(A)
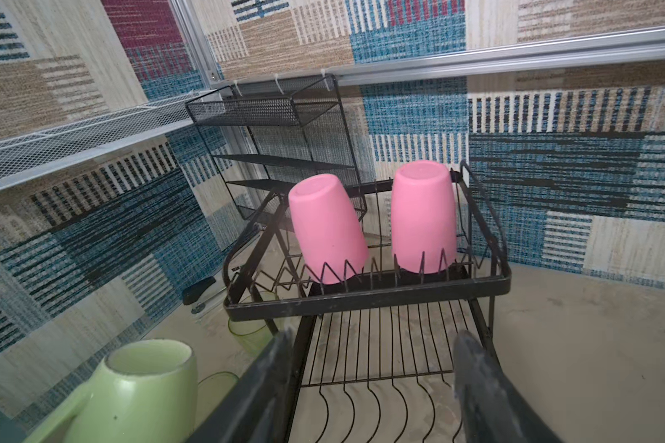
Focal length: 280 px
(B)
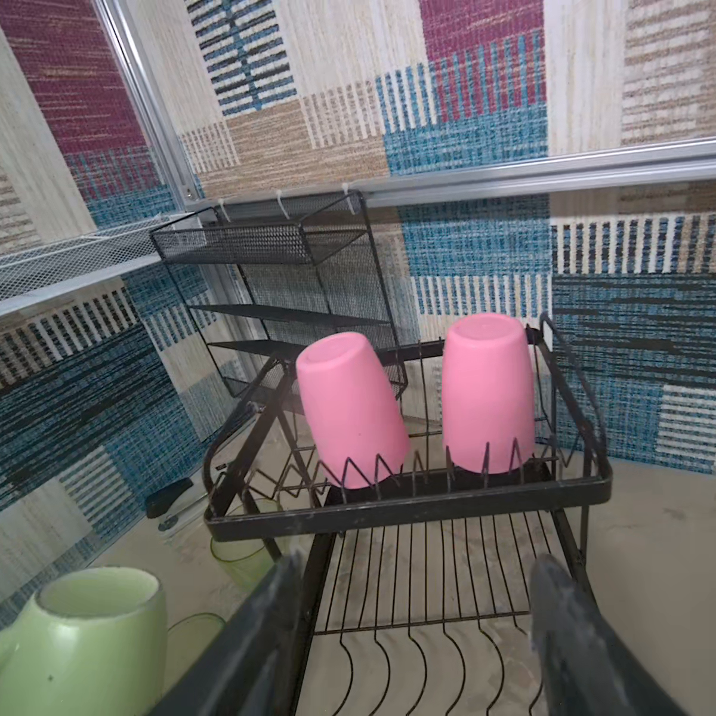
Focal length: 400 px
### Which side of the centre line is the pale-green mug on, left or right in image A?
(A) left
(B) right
A

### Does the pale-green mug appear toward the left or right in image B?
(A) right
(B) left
B

